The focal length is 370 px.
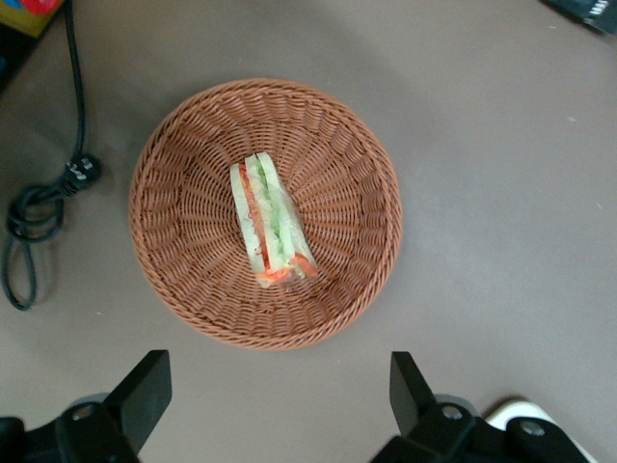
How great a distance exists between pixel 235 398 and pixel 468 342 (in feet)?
1.03

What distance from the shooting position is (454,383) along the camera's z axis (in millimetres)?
486

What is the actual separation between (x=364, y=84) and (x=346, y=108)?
0.230ft

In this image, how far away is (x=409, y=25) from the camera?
409mm

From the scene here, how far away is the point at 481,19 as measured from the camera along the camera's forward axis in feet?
1.33

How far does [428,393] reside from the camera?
0.12 m

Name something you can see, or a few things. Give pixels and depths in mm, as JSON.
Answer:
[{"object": "sandwich", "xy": [271, 222], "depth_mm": 353}, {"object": "basket", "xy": [184, 145], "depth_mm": 413}]

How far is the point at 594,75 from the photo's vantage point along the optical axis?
1.351 ft

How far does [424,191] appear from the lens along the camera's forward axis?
44.2 cm

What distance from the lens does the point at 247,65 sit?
422mm

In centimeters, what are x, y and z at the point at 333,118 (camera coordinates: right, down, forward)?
(2.2, -12.1, 38.2)

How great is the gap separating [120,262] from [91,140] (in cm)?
15.2

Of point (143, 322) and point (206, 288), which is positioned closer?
point (206, 288)

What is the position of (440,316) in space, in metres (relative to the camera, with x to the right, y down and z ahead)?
(0.162, 0.101, 0.470)

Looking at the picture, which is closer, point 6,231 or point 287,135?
point 287,135

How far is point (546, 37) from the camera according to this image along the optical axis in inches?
16.00

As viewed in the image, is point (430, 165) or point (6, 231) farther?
point (6, 231)

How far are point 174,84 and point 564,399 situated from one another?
62.6cm
